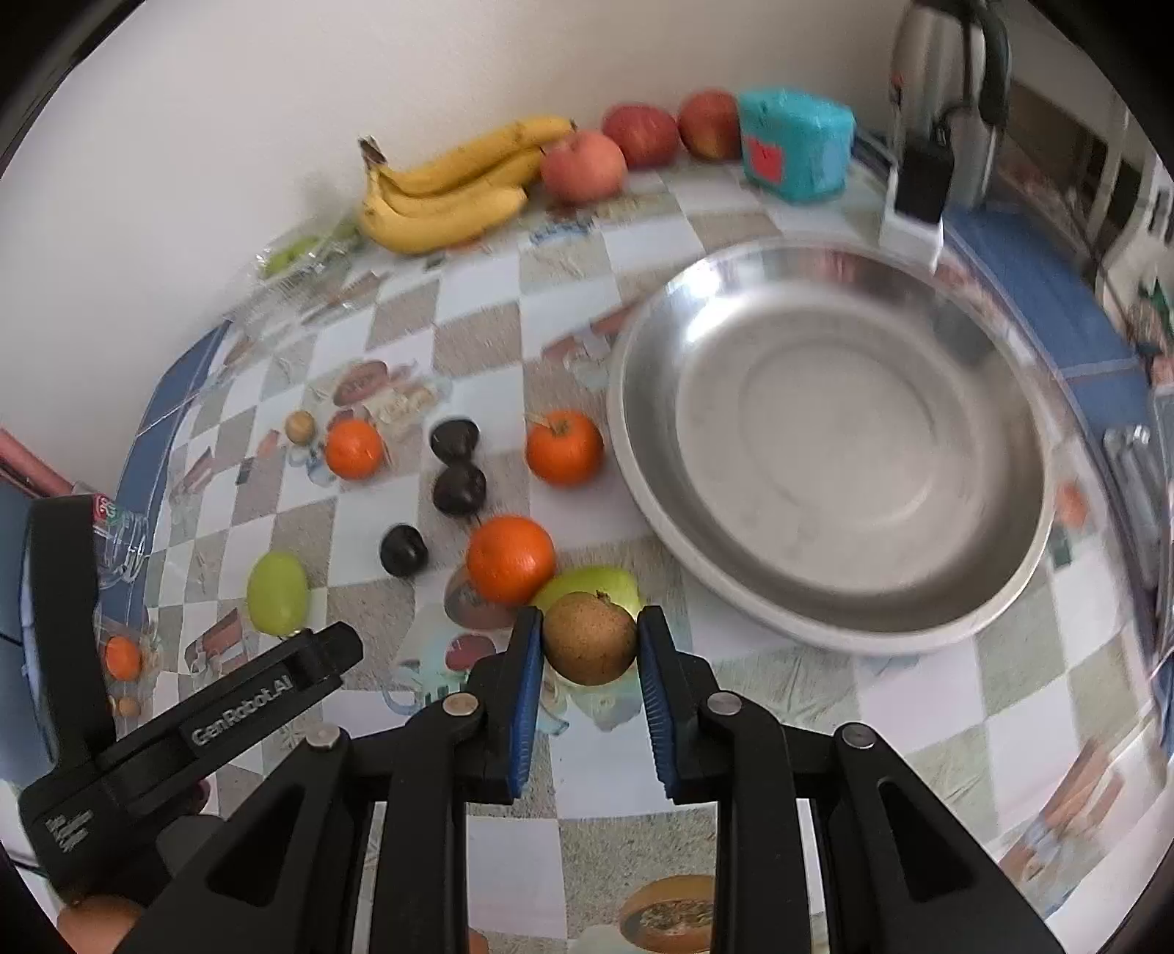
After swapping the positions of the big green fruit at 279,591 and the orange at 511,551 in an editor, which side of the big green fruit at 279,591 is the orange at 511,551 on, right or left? left
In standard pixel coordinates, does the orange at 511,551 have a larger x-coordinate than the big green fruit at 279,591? yes
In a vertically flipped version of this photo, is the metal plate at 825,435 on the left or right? right
